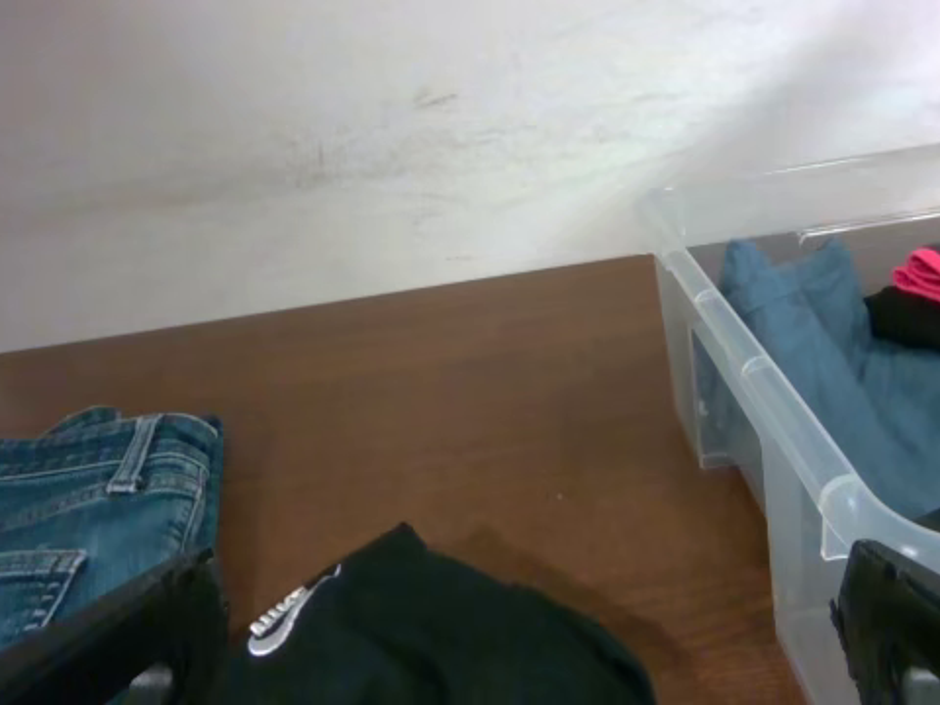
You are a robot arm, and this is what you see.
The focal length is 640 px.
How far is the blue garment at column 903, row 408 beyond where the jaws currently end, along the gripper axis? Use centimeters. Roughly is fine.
17 cm

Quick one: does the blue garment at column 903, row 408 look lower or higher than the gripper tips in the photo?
higher

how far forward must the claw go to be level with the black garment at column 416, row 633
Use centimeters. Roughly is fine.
10 cm

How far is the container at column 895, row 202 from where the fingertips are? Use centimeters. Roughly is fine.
35 cm

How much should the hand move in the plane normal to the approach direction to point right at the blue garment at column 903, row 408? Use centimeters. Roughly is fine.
right by 16 cm, down by 7 cm

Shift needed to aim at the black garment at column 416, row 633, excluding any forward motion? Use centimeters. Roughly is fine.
left by 5 cm, down by 13 cm

